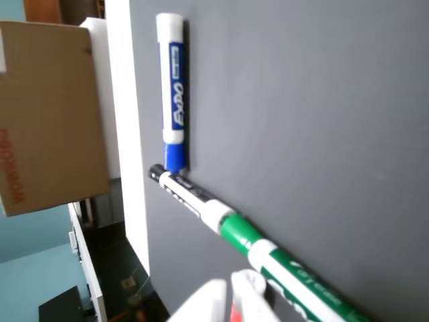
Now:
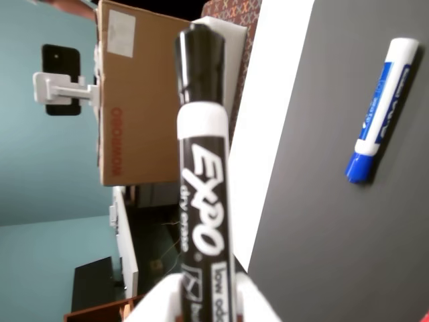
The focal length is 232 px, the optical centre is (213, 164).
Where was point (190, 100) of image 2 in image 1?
moved
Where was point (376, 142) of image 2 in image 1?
[173, 129]
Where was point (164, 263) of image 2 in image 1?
[136, 279]
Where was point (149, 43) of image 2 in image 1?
[23, 56]
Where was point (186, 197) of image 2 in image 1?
moved
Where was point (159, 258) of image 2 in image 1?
[130, 276]
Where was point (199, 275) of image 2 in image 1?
moved
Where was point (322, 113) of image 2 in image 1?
[153, 106]
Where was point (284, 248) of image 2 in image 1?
[163, 250]
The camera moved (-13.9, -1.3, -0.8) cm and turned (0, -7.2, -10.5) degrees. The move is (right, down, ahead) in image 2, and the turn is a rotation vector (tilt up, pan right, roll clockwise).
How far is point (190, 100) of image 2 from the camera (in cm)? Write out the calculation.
In image 1: it moved, so can't triangulate
Depth ≈ 7.8 cm
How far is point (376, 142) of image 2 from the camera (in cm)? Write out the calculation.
In image 1: (173, 129)
Lens distortion: small
Corrected for the turn = (173, 129) rotated by (0, 7.2, 10.5) degrees = (209, 125)
Disparity in x = 209 - 376 = -167 px
Pixels from centre = 209 - 213 = -4 px
Depth = (focal length * move right - pixels from centre * move ahead) / disparity = (232 * (-13.9) - (-4) * (-0.8)) / (-167) = (-3224.8 - 3.2) / (-167) = -3228 / (-167) = 19.3 cm
